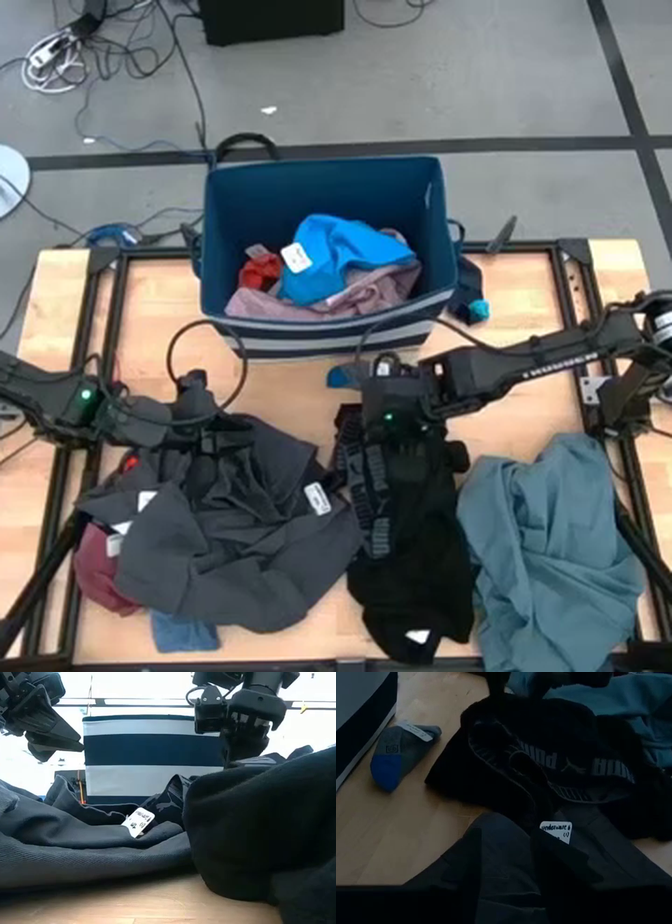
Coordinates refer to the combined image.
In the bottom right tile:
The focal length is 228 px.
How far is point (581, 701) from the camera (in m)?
0.38
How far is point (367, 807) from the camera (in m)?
0.27
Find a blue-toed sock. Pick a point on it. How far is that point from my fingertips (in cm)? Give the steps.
Where the fingertips would meet: at (508, 840), depth: about 11.0 cm
Blue-toed sock: at (398, 752), depth: about 28.4 cm
Ahead = object depth - fingertip depth = 28.4 - 11.0 = 17.4 cm
Right of the fingertips: about -12.1 cm
Down from the fingertips: about -8.0 cm
Distance = sqrt(ahead^2 + right^2 + down^2) = sqrt(17.4^2 + (-12.1)^2 + (-8.0)^2) = 22.7 cm
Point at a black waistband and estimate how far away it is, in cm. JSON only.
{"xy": [568, 766], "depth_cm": 30.1}
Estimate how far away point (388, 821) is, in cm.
26.2
